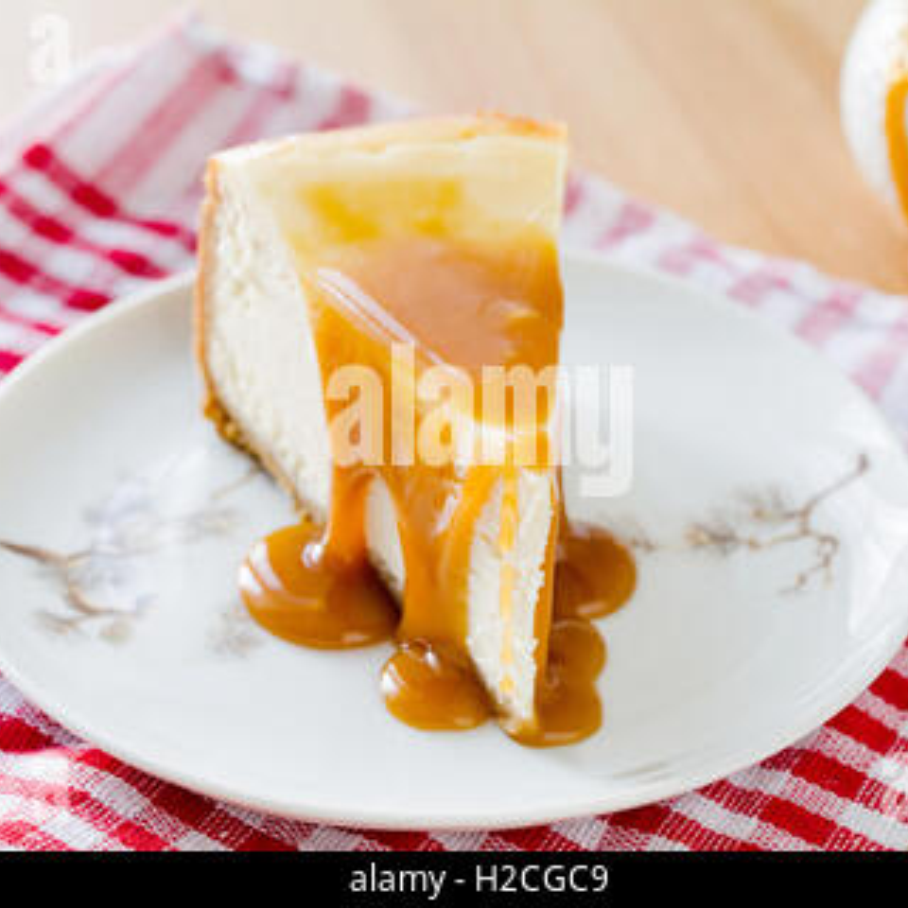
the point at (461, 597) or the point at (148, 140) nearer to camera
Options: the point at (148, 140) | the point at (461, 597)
the point at (461, 597)

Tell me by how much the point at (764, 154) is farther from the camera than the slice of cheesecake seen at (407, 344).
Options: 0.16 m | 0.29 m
0.16 m

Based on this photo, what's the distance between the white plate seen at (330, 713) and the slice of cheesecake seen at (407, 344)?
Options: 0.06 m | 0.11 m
0.06 m

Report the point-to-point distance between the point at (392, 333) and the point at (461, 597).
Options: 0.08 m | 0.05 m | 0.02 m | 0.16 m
0.05 m

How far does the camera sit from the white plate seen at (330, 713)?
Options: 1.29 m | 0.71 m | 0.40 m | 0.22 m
0.40 m

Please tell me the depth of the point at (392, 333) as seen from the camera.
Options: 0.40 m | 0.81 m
0.40 m

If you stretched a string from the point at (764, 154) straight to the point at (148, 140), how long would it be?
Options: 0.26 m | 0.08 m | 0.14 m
0.14 m

